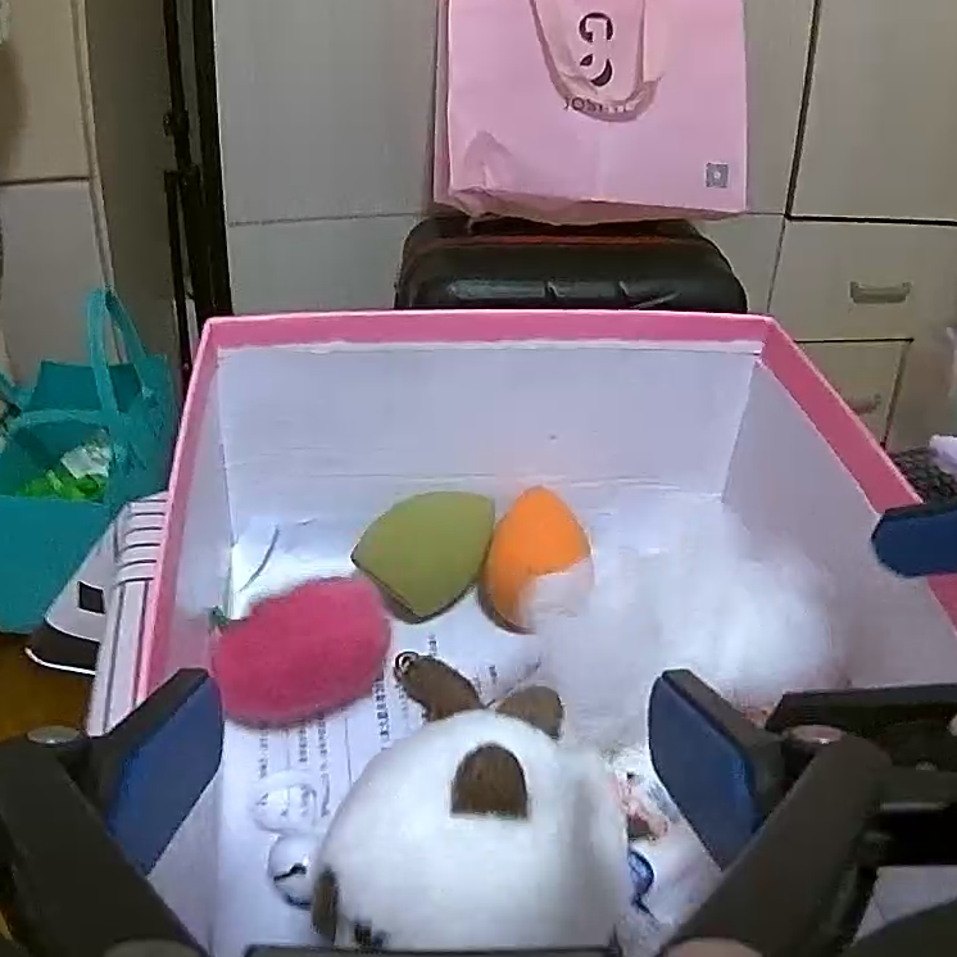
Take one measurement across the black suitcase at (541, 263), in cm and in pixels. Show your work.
Actual size ≈ 34.6 cm
Opposite edges: (401, 261), (729, 266)
Size in the image = √((729 − 401)² + (266 − 261)²) = 328 px
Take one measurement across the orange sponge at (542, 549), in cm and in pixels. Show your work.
Actual size ≈ 4.2 cm
Opposite edges: (482, 583), (582, 528)
Size in the image = √((582 − 482)² + (583 − 528)²) = 114 px
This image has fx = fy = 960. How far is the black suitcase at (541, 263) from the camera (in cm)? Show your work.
Depth = focal length × actual size ÷ size in the image = 960 × 34.6 ÷ 328 = 101.3 cm
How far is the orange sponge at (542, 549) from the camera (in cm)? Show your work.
Depth = focal length × actual size ÷ size in the image = 960 × 4.2 ÷ 114 = 35.4 cm
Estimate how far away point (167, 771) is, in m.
0.117
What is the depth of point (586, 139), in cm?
90.9
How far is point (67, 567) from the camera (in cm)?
91.4
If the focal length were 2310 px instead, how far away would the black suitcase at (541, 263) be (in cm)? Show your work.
Depth = focal length × actual size ÷ size in the image = 2310 × 34.6 ÷ 328 = 243.7 cm
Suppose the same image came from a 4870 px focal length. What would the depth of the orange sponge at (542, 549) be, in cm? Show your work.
Depth = focal length × actual size ÷ size in the image = 4870 × 4.2 ÷ 114 = 179.4 cm
